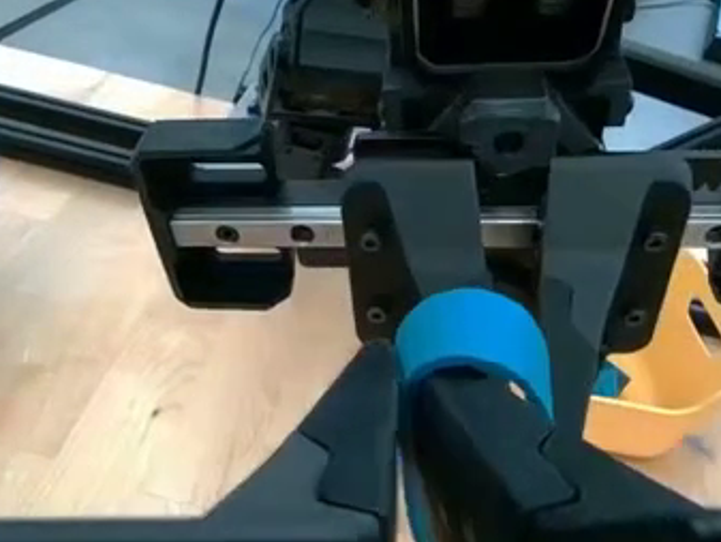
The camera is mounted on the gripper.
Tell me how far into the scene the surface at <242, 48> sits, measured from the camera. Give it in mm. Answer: approximately 2889 mm
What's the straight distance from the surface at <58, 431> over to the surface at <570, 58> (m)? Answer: approximately 0.296 m
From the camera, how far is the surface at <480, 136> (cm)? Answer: approximately 16.6 cm
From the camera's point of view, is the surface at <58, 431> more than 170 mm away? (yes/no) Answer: yes
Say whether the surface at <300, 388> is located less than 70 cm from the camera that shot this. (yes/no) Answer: yes
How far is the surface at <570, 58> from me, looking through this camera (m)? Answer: approximately 0.166 m
